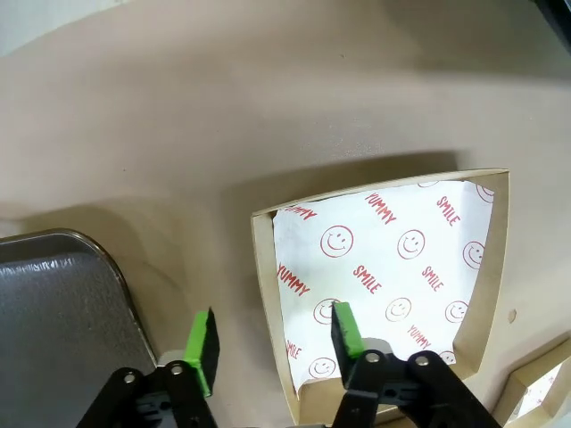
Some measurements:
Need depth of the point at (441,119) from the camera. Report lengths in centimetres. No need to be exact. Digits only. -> 15
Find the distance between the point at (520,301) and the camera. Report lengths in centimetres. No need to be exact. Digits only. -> 20
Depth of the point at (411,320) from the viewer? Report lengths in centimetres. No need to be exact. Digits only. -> 19
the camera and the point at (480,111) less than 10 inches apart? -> Yes
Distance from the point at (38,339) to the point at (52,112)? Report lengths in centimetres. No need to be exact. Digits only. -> 15
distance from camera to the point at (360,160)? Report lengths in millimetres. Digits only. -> 157
